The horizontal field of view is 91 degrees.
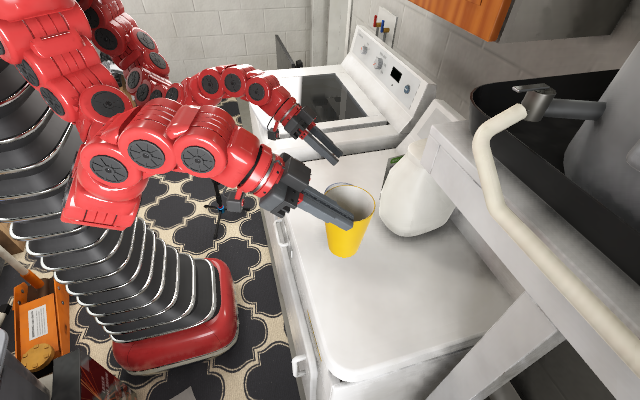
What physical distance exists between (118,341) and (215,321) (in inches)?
14.65

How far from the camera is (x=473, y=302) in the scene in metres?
0.730

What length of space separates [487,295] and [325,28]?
10.205 ft

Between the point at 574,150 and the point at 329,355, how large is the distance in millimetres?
552

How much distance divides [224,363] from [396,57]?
1532 millimetres

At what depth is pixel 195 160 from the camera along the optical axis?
370 mm

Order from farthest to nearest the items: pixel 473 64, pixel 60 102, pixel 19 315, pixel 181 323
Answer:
1. pixel 19 315
2. pixel 181 323
3. pixel 473 64
4. pixel 60 102

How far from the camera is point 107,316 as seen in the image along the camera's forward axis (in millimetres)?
1179

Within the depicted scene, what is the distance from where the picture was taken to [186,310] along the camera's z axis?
4.272 ft

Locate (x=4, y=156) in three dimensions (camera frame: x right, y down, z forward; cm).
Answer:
(-69.2, -9.5, 69.7)

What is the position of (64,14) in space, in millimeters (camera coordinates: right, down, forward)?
(-433, -315, 539)

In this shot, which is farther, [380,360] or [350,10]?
[350,10]

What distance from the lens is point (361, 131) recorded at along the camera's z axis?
1178mm

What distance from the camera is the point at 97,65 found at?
0.594 meters

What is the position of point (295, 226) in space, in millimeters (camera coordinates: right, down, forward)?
(-68, 74, 881)

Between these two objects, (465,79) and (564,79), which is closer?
(564,79)

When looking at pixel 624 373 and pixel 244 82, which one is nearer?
pixel 624 373

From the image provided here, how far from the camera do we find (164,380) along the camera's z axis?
1.427 m

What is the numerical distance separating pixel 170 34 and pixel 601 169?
11.062 ft

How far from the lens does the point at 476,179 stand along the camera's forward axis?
0.499 meters

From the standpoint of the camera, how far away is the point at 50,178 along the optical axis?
77.1 centimetres

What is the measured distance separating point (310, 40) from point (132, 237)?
2852mm

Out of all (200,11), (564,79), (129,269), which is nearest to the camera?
(564,79)
